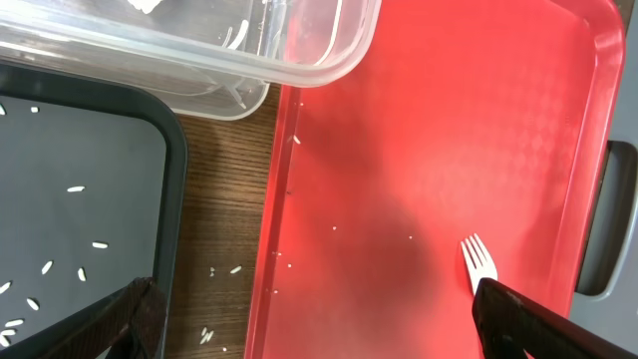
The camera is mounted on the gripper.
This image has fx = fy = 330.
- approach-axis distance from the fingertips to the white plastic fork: 13 centimeters
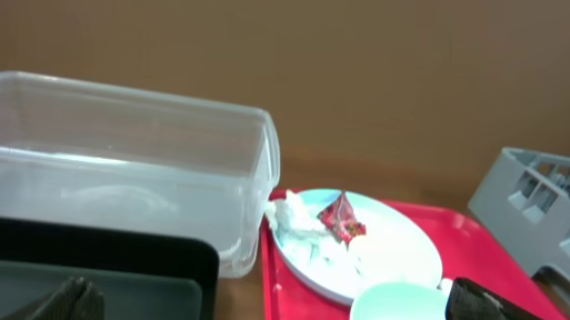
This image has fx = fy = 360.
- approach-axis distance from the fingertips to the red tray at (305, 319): 15 centimeters
